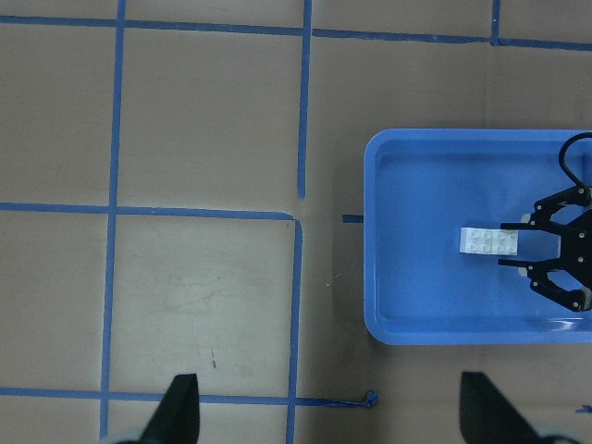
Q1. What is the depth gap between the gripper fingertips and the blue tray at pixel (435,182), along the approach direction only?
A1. 41.2 cm

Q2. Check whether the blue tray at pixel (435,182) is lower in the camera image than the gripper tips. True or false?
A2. false

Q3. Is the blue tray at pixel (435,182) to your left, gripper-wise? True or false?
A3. false

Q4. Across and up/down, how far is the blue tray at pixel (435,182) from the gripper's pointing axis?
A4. right by 16.3 cm / up by 6.5 cm

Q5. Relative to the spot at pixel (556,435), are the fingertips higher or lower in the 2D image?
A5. higher

